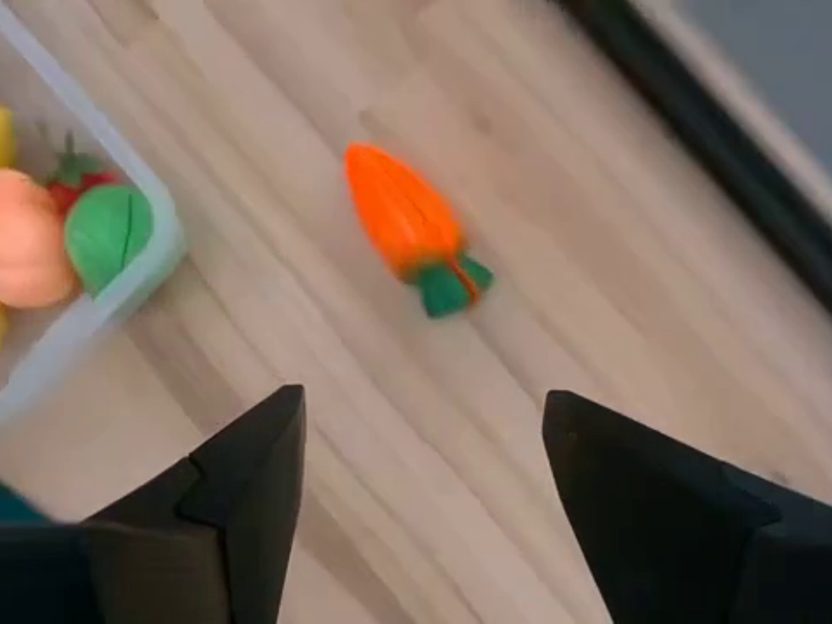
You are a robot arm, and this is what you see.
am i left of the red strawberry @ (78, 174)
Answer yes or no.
no
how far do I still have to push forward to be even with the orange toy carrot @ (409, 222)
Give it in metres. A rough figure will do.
0.16 metres
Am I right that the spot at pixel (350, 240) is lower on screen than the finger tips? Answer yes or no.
no
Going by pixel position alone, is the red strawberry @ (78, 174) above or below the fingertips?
above
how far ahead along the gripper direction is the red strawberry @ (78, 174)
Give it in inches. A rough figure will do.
7 inches
